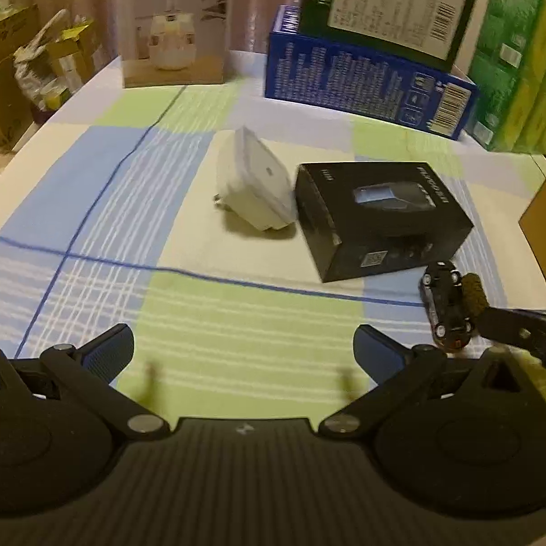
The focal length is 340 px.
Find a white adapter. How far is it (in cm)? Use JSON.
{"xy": [254, 183], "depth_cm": 21.1}
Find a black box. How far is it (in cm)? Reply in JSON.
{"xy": [369, 217], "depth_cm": 20.9}
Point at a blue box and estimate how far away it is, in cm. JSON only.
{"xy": [311, 71], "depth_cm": 35.6}
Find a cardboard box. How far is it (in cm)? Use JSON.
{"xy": [402, 8], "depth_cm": 27.4}
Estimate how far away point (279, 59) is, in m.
0.351
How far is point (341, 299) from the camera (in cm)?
22.0
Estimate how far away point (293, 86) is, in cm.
37.5
